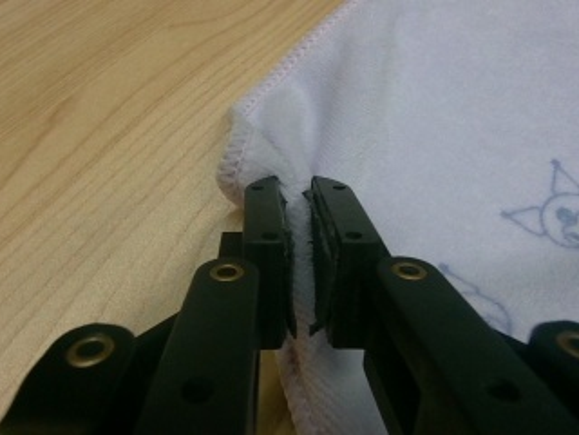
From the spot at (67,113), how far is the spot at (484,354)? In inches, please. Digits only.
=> 5.2
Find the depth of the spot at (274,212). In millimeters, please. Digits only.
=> 90
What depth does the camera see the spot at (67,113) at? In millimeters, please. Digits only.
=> 124
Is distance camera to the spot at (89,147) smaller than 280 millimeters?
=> Yes.
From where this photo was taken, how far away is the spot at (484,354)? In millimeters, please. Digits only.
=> 57
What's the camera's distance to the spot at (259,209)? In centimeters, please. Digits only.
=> 9.2
